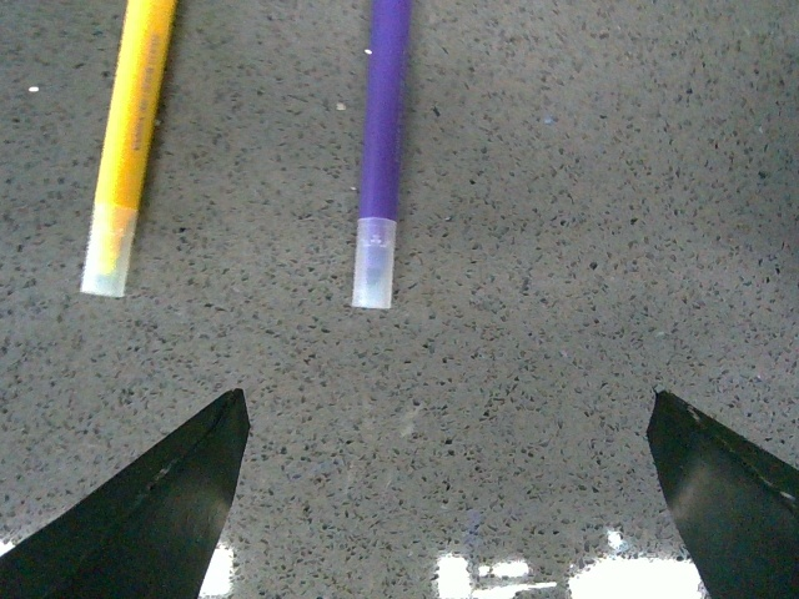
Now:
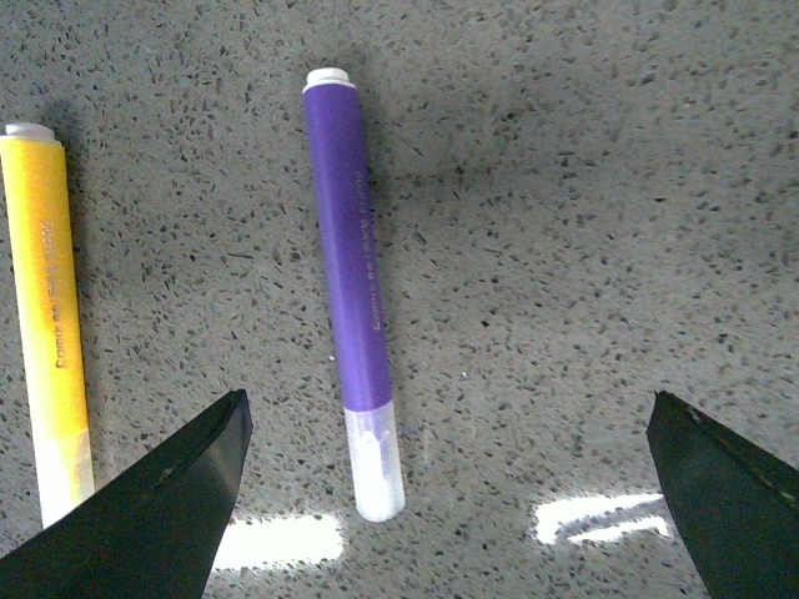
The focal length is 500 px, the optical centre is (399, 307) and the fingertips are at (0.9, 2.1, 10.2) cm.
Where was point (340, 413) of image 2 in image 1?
[351, 232]
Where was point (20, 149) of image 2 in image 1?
out of view
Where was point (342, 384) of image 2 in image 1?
[360, 201]
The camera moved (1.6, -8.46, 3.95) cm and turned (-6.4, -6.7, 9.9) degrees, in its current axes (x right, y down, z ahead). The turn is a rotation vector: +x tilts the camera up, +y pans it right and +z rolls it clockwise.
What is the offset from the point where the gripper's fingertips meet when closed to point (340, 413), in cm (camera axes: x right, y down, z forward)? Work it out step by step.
Match in image 1: (351, 232)
Lens distortion: small
Corrected for the turn = (351, 232) rotated by (6.4, 6.7, -9.9) degrees = (392, 179)
Disparity in y = 179 - 413 = -234 px
Pixels from centre = 179 - 307 = -128 px
Depth = (focal length * move down - pixels from centre * move ahead) / disparity = (500 * (-8.46) - (-128) * 3.95) / (-234) = (-4230 - (-505.6)) / (-234) = -3724.4 / (-234) = 15.9 cm
Right of the camera = (x - centre x) * depth / focal length = (340 - 399) * 15.9 / 500 = -1.9 cm
Down from the camera = (y - centre y) * depth / focal length = (413 - 307) * 15.9 / 500 = 3.4 cm
From the fingertips = (right, down, depth) - fingertips = (-1.9, 3.4, 15.9) - (0.9, 2.1, 10.2) = (-2.8, 1.3, 5.7) cm
Between the fingers? no
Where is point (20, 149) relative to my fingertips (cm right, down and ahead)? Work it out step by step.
Match in image 1: out of view, so can't triangulate
Estimated depth ≈ 14.4 cm
Right of the camera ≈ -11.1 cm
Down from the camera ≈ -4.6 cm
From the fingertips = (right, down, depth) - fingertips = (-11.1, -4.6, 14.4) - (0.9, 2.1, 10.2) = (-12.0, -6.7, 4.2) cm
Between the fingers? no
